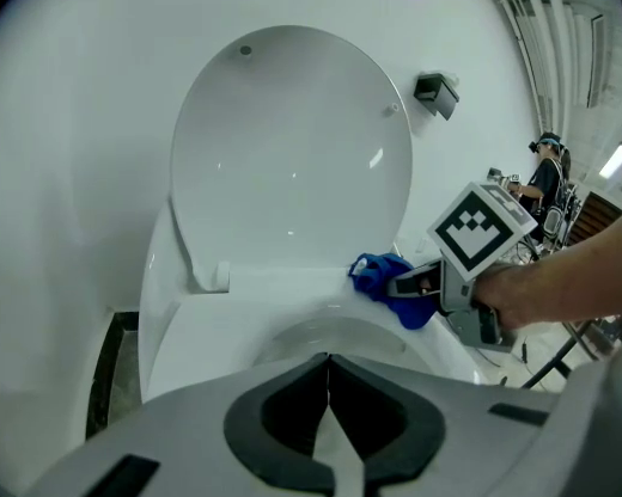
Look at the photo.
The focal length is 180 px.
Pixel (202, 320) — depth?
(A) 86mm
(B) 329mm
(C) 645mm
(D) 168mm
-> D
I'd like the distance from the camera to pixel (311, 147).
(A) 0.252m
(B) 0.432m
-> A
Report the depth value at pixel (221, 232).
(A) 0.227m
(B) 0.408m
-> A
